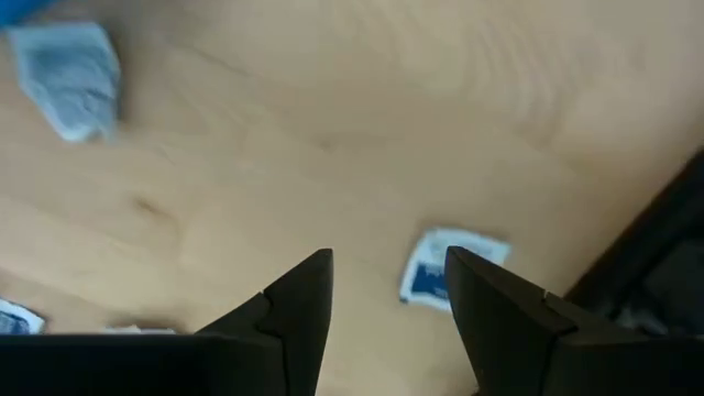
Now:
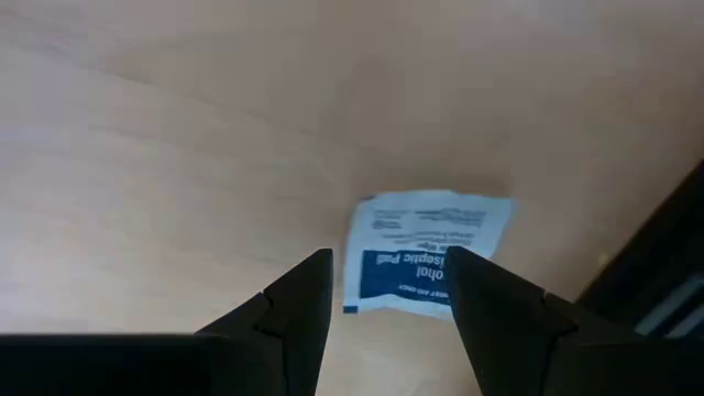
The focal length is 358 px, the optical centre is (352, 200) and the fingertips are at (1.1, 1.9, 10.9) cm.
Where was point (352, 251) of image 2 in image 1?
[412, 265]
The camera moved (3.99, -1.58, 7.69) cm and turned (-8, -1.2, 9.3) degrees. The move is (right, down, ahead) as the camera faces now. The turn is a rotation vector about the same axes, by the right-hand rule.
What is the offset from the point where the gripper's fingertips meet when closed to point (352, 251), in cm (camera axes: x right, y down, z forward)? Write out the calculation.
Same point in image 1: (412, 265)
Lens distortion: small
With the camera's turn undone = (412, 265) rotated by (8, 1.2, -9.3) degrees = (424, 204)
Parallax in x = 424 − 352 = 72 px
Pixels from centre = 424 − 352 = 72 px
Depth = (focal length × move right − pixels from centre × move ahead) / parallax = (358 × 3.99 − 72 × 7.69) / 72 = (1428.42 − 553.68) / 72 = 874.74 / 72 = 12.1 cm
Right of the camera = (x − centre x) × depth / focal length = (352 − 352) × 12.1 / 358 = 0.0 cm
Down from the camera = (y − centre y) × depth / focal length = (251 − 200) × 12.1 / 358 = 1.7 cm
Offset = (right, down, depth) − fingertips = (0.0, 1.7, 12.1) − (1.1, 1.9, 10.9) = (-1.1, -0.2, 1.2) cm
Between the fingers? maybe
